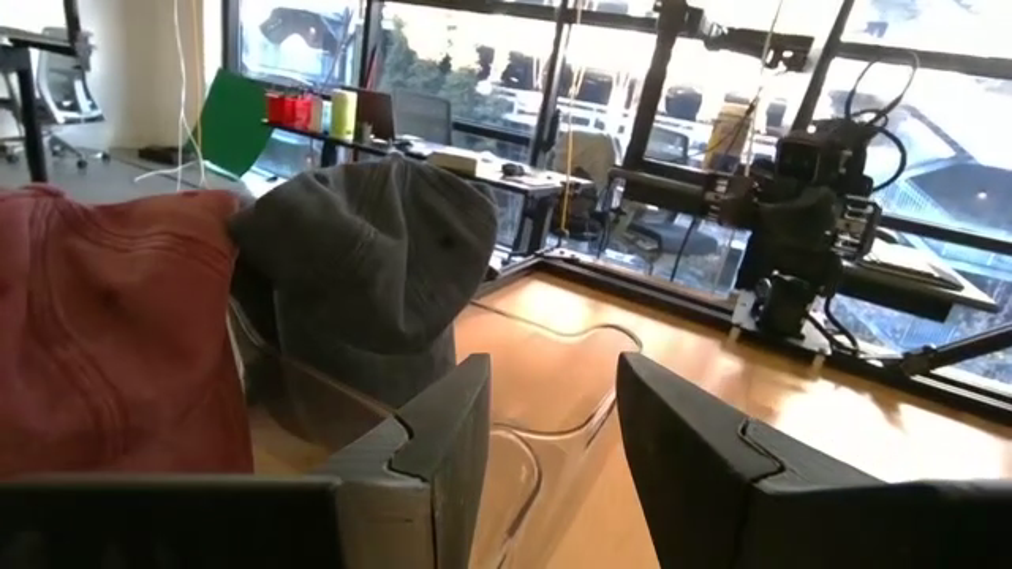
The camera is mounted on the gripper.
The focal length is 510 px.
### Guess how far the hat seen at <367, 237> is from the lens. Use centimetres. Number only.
28.1

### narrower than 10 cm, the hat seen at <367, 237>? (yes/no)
No.

